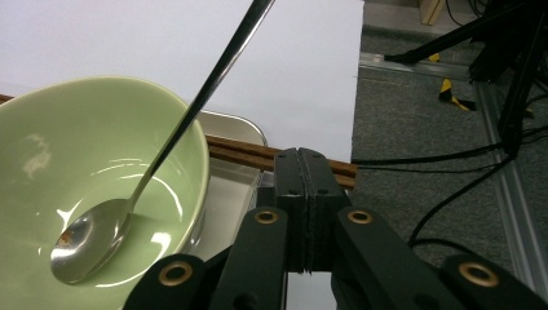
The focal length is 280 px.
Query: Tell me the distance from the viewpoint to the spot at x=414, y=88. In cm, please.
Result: approx. 109.5 cm
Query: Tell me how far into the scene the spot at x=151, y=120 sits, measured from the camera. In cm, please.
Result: approx. 15.1 cm
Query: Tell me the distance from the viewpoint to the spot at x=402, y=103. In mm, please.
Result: approx. 1053 mm
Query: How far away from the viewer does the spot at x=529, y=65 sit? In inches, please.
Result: approx. 34.0 in
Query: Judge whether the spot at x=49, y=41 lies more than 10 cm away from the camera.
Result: yes
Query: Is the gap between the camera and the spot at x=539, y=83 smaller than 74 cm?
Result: no
